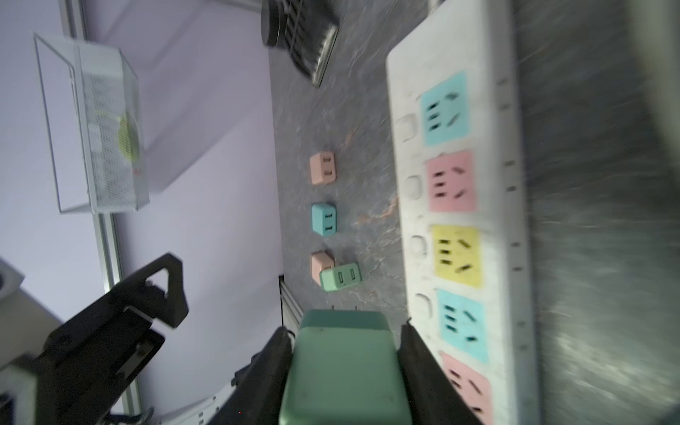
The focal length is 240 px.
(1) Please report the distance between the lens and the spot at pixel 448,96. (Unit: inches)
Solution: About 5.7 inches.
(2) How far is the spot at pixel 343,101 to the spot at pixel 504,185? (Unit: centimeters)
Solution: I get 23.0 centimeters.
